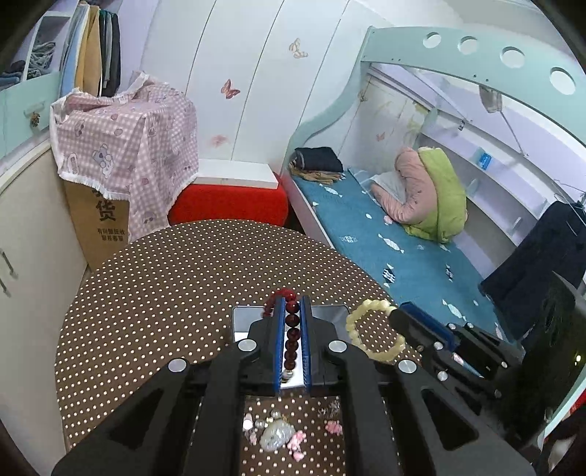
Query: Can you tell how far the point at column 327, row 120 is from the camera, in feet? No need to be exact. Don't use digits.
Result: Five feet.
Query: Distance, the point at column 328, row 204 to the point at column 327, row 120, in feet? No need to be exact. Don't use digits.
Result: Two feet.
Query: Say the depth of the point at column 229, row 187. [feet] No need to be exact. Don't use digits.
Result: Four feet.
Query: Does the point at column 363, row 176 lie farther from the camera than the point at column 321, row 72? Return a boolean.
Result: True
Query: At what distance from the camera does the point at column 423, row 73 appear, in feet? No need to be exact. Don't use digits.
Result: Four feet.
